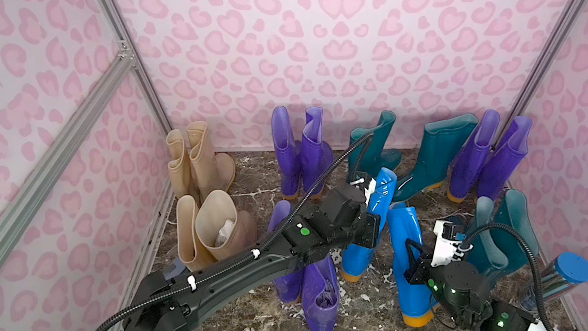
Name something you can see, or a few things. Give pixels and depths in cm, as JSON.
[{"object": "beige rain boot", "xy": [175, 139], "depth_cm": 90.1}, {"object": "beige rain boot lying", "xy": [185, 203], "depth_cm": 77.7}, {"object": "left back aluminium post", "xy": [155, 125], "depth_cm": 113.4}]
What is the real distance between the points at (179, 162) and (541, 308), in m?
0.803
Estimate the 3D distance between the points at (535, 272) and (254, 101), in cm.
91.3
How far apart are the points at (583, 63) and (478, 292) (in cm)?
71.7
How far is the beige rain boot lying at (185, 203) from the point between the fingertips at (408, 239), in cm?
51.9
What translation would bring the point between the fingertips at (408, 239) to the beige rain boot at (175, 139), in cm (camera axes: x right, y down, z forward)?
-59.2, -24.3, 13.8
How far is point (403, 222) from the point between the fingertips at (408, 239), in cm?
4.6
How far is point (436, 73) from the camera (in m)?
1.041
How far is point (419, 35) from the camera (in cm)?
95.4
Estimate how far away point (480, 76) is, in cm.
105.3
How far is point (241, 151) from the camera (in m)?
1.239
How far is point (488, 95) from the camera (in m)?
1.105
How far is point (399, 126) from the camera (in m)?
1.199
